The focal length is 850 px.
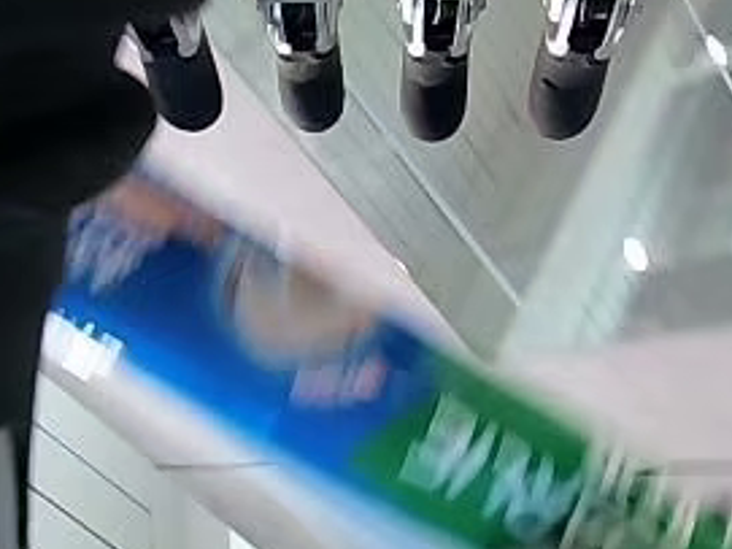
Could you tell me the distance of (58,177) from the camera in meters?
0.06

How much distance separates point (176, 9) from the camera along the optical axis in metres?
0.07

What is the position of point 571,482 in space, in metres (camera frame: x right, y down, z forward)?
(0.062, 0.063, 0.253)

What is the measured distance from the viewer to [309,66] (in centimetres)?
19.9

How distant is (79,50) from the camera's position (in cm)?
6.2

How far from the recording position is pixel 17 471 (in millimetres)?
85

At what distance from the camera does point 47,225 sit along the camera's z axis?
0.07 m

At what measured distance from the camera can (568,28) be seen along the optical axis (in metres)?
0.16

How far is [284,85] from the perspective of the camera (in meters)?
0.20

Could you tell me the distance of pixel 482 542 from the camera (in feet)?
0.80
